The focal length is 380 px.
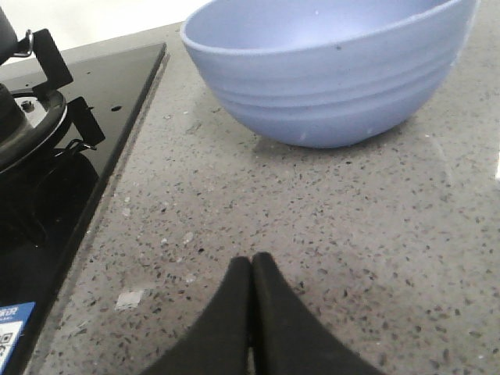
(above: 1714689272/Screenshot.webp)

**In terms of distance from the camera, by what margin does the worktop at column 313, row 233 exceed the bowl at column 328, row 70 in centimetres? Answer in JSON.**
{"estimate_cm": 2.3}

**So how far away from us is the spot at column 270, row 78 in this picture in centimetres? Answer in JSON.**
{"estimate_cm": 15.7}

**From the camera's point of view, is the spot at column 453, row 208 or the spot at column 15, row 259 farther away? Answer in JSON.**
{"estimate": "spot at column 15, row 259"}

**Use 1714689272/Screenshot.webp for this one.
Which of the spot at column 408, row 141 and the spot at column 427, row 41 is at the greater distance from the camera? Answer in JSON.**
{"estimate": "spot at column 408, row 141"}

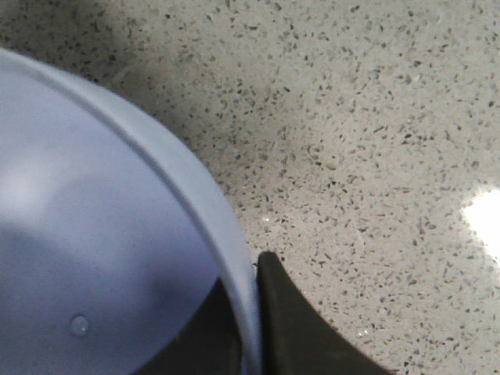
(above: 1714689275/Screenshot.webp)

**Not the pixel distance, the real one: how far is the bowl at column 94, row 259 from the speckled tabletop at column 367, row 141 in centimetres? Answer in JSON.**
{"estimate_cm": 12.2}

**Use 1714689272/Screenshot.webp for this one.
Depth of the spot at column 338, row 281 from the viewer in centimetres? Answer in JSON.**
{"estimate_cm": 14.8}

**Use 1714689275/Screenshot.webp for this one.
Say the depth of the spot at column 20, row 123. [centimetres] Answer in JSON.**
{"estimate_cm": 13.4}

